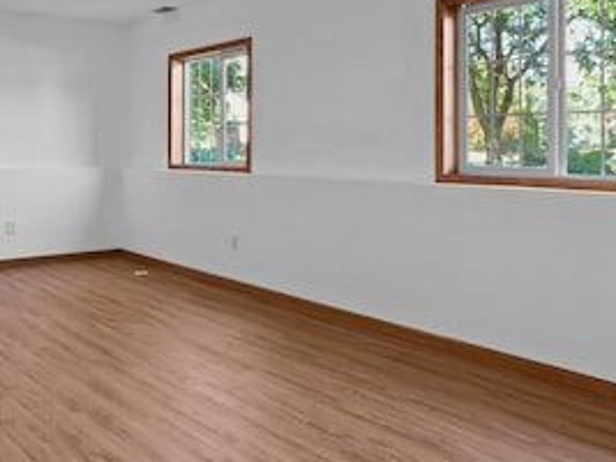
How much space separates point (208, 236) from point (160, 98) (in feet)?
5.29

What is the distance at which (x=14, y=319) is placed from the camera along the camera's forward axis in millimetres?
4493

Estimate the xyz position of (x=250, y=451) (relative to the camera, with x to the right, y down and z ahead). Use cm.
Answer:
(-23, 81, 277)

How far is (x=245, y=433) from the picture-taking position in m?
2.94

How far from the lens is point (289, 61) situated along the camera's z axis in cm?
524

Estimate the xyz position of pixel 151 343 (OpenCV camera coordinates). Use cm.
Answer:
(-92, 64, 414)

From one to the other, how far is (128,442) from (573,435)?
5.79 ft

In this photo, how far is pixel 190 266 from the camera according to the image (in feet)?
20.5

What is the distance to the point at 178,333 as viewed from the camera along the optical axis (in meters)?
4.38

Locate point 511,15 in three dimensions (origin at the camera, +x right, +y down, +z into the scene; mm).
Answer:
(1086, -1194, 4087)

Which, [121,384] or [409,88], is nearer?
[121,384]

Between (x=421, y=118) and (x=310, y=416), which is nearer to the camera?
(x=310, y=416)

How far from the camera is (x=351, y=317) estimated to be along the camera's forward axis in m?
4.83

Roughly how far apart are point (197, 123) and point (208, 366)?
3.31 metres

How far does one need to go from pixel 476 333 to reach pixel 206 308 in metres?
1.84

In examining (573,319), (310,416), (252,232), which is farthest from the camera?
(252,232)

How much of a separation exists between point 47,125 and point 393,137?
12.3 ft

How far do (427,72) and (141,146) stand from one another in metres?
3.63

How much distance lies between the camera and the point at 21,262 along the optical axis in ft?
21.2

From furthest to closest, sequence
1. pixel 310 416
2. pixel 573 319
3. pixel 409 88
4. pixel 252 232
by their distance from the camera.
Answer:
pixel 252 232 → pixel 409 88 → pixel 573 319 → pixel 310 416

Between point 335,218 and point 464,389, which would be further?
point 335,218

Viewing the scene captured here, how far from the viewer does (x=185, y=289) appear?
5672mm

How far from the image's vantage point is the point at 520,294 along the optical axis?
13.0 ft
